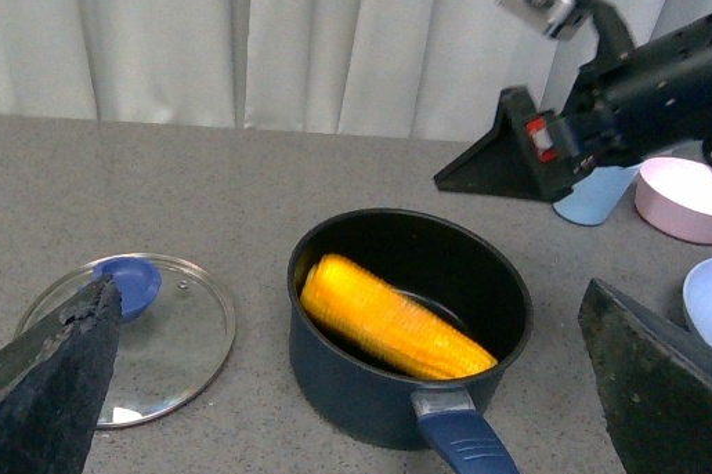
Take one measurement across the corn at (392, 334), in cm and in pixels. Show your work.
Actual size ≈ 4.7 cm
Edges: (379, 357), (412, 301)
Size in the image = √((412 − 379)² + (357 − 301)²) = 65 px
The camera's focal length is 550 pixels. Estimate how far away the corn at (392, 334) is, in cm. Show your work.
Distance = focal length × actual size / size in the image = 550 × 4.7 / 65 = 39.8 cm
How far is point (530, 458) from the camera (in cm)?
37.0
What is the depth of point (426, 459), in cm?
36.5
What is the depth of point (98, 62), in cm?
70.3
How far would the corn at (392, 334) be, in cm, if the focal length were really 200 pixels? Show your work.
Distance = focal length × actual size / size in the image = 200 × 4.7 / 65 = 14.5 cm
